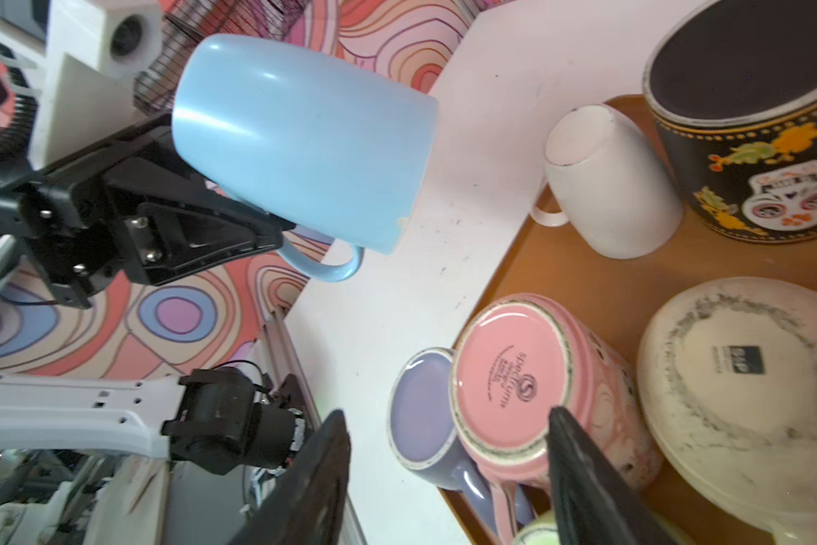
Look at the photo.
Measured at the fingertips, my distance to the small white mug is 20.8 centimetres.
